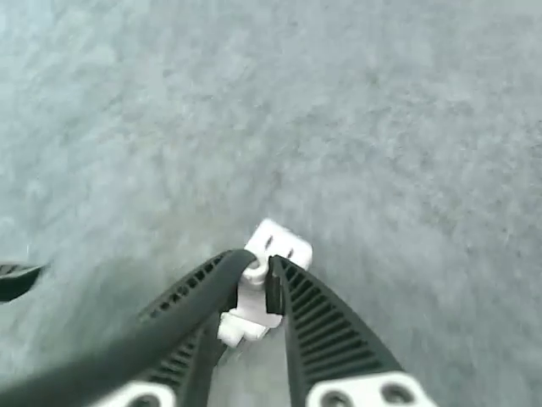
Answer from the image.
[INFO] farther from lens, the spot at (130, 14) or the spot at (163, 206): The spot at (130, 14)
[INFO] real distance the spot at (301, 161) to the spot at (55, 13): 23 centimetres
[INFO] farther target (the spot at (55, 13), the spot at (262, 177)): The spot at (55, 13)
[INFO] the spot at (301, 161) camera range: 23 centimetres
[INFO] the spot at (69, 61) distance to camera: 28 centimetres
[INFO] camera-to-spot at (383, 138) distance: 23 centimetres
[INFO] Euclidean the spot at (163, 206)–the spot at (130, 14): 16 centimetres
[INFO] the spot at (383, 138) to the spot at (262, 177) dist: 8 centimetres
